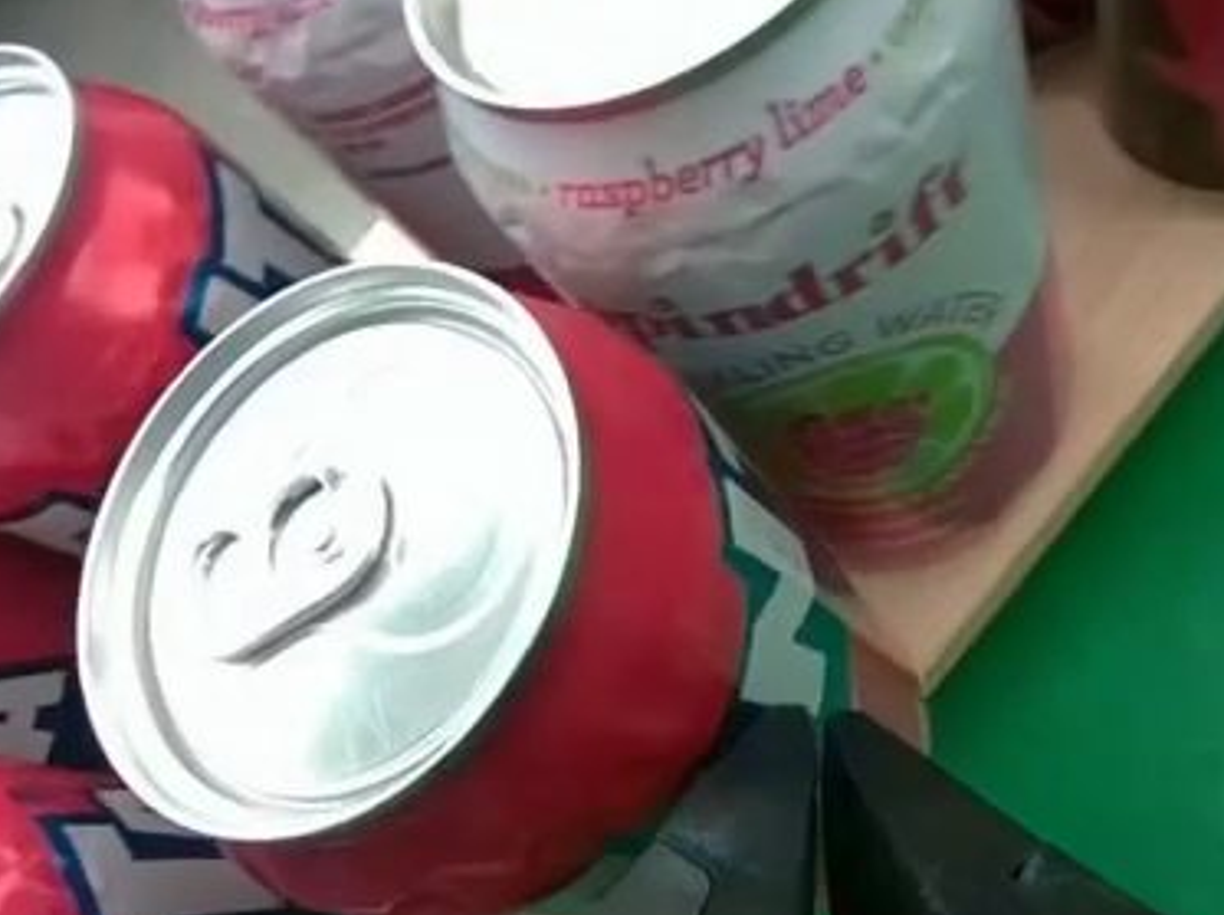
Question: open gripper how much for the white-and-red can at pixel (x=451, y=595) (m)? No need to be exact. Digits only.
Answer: 0.06

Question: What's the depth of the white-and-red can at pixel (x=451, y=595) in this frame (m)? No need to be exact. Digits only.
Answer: 0.09

